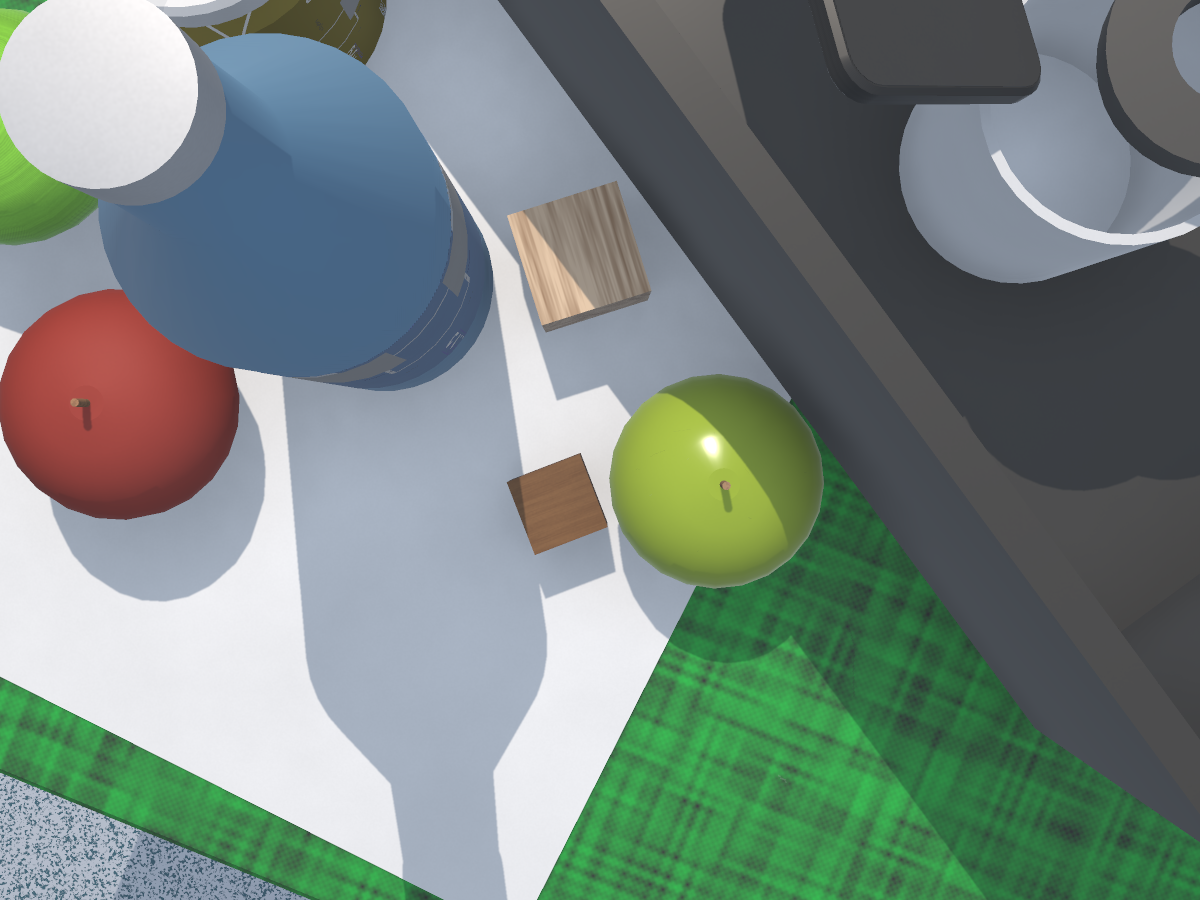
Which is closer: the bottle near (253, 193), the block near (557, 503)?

the bottle

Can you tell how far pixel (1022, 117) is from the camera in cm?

51.9 cm

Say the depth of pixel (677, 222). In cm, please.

49.0 cm

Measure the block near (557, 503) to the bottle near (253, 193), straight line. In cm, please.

24.3 cm

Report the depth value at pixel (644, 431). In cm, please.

47.6 cm

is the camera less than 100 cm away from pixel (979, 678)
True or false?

true

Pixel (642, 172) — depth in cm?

48.6 cm

